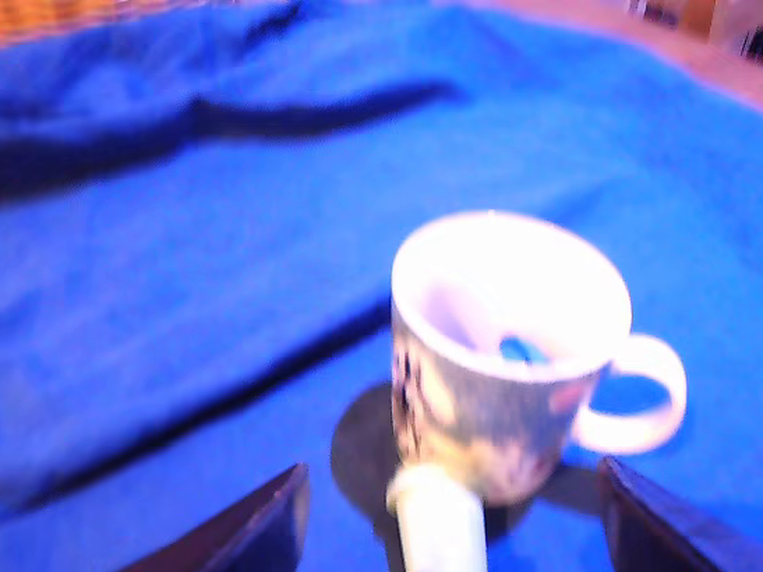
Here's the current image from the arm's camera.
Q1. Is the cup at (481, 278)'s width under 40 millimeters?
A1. No

